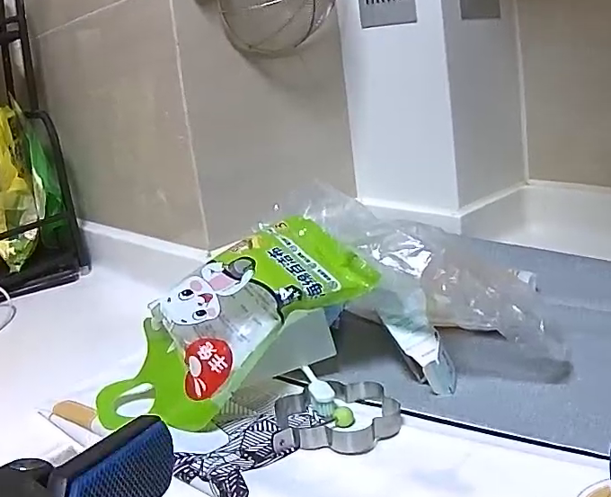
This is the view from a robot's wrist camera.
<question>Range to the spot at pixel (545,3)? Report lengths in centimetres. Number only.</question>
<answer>73.5</answer>
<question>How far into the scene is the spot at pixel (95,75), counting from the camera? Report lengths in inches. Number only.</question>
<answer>31.1</answer>
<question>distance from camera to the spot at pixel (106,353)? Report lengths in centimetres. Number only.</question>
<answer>64.8</answer>
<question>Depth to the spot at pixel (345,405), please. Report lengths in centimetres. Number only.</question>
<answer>46.4</answer>
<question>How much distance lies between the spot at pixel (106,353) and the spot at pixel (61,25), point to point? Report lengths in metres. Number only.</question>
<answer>0.463</answer>
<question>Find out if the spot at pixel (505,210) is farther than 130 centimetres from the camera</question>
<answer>no</answer>
